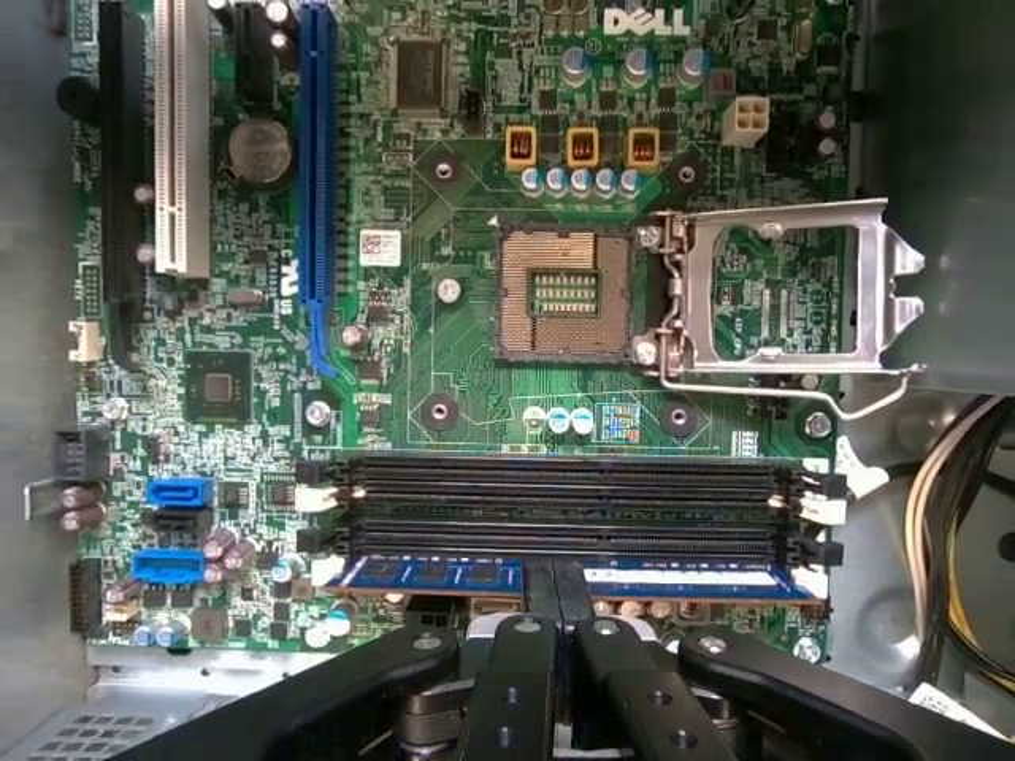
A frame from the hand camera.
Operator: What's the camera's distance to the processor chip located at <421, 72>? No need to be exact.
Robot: 19 cm.
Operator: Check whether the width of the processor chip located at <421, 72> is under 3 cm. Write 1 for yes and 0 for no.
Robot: 1
